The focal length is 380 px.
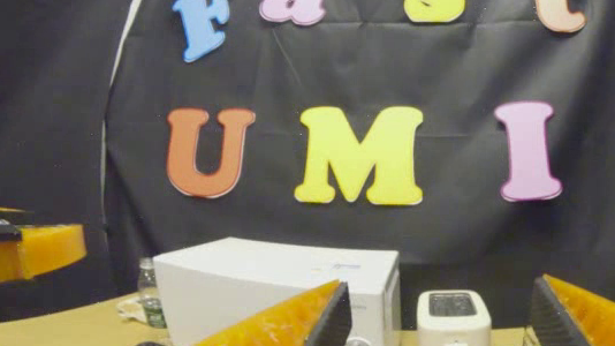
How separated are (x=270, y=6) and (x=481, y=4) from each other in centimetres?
69.9

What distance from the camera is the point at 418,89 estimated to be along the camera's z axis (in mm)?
993

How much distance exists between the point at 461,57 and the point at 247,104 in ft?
2.214

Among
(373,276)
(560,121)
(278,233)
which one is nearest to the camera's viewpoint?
(373,276)

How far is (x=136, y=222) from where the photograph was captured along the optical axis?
3.686ft

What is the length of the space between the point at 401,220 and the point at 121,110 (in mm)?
996

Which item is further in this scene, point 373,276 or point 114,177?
point 114,177

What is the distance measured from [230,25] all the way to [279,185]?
24.35 inches

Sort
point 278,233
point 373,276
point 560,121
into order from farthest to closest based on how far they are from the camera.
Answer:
point 278,233
point 560,121
point 373,276

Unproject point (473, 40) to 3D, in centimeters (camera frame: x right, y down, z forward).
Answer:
(47.3, -44.4, 94.2)

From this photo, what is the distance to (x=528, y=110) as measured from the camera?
0.862 metres

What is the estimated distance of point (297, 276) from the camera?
0.636 m

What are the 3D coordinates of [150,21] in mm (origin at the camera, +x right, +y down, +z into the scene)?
(-617, -576, 1162)

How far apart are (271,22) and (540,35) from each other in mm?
865

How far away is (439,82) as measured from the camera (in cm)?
97.3

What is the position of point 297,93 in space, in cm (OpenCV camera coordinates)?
(-3.6, -26.6, 110.1)

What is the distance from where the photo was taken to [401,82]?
1.009m

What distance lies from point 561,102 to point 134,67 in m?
1.374

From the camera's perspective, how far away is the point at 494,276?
870mm

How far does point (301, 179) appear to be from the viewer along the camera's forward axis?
3.522 feet

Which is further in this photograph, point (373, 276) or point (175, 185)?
point (175, 185)

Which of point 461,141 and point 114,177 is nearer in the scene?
point 461,141

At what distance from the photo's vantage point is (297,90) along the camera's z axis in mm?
1102
